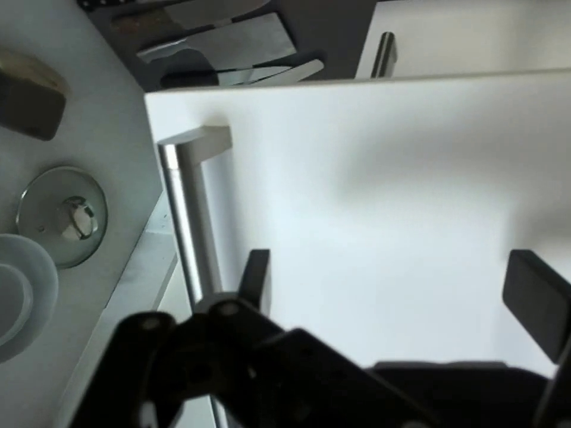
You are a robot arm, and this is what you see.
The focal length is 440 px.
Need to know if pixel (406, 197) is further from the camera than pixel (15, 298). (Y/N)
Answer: N
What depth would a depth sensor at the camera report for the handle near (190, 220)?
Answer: ~17.9 centimeters
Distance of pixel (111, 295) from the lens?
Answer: ~92.8 centimeters
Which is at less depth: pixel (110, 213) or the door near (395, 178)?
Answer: the door near (395, 178)
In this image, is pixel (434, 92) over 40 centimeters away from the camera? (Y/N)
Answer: N
